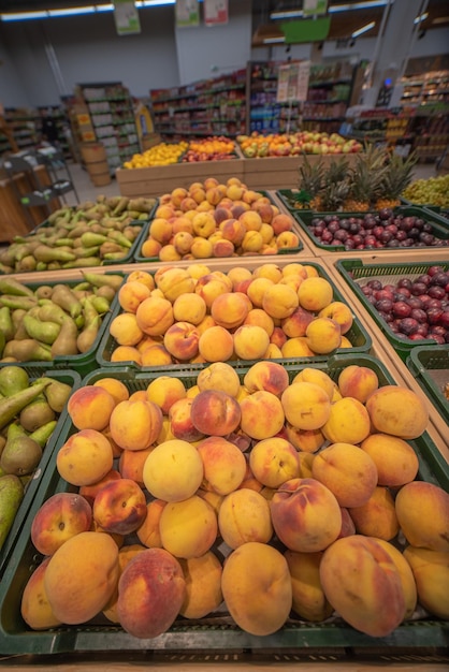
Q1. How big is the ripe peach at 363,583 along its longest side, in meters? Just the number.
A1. 0.084

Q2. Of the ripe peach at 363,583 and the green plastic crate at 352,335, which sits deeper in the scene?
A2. green plastic crate

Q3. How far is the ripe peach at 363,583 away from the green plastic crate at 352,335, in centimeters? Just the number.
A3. 31.1

